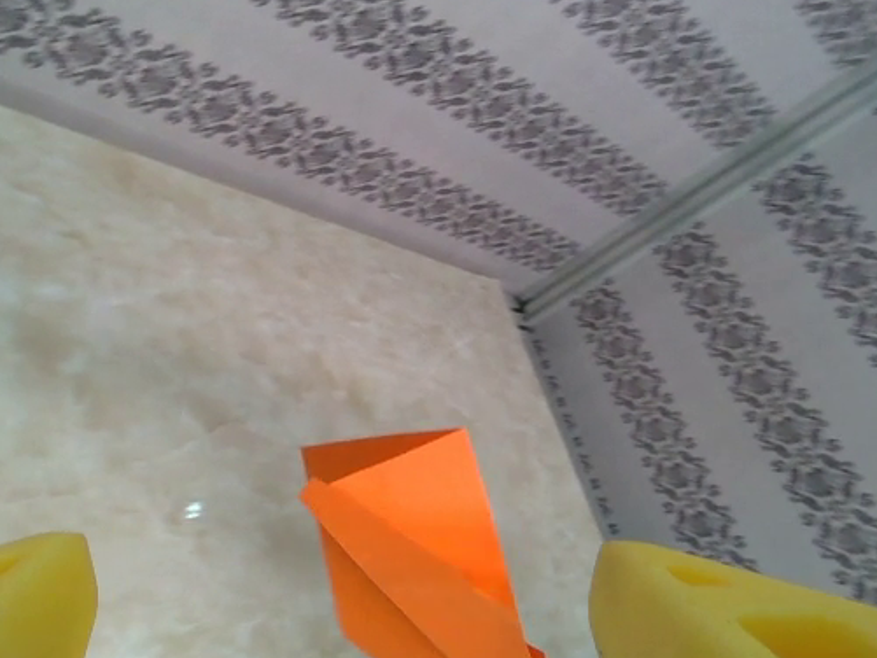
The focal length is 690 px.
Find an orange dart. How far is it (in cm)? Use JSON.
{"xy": [420, 566], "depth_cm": 27.9}
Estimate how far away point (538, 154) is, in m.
0.743
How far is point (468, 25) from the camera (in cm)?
57.8
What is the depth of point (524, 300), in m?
0.988
